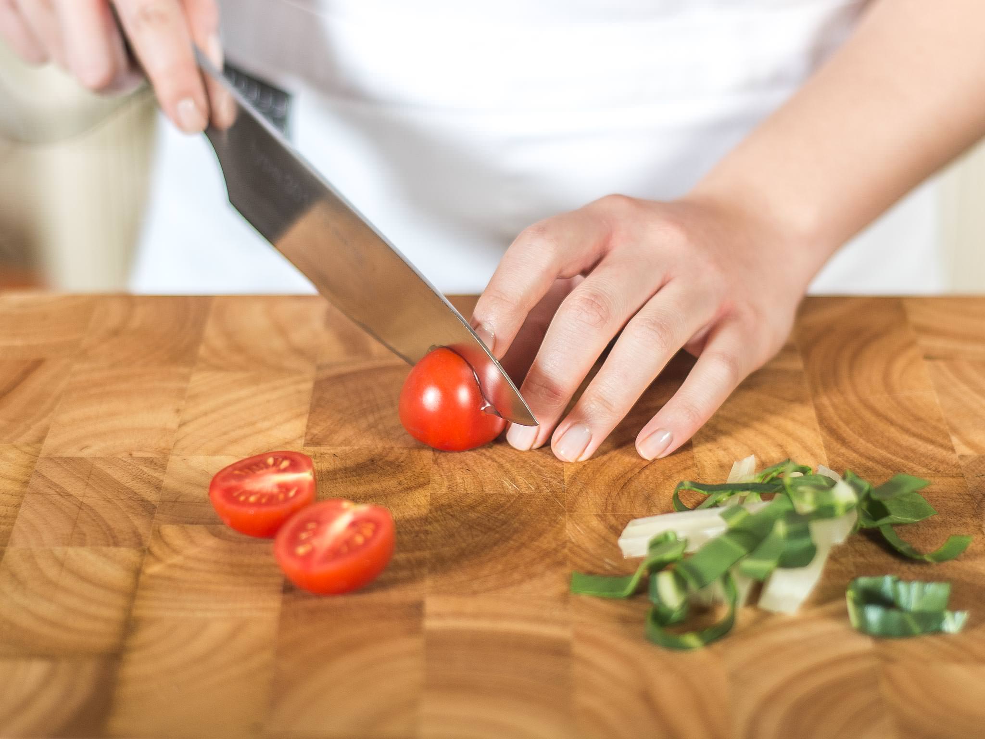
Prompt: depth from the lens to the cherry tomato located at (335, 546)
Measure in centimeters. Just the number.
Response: 42.3

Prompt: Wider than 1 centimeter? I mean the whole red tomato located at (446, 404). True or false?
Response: true

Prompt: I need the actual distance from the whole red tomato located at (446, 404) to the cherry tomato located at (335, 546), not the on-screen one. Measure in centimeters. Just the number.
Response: 6.3

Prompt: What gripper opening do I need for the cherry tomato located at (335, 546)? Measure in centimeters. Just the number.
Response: 3.3

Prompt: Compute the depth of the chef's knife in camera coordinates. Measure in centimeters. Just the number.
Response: 48.8

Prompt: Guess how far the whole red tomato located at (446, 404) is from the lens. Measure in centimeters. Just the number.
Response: 46.3

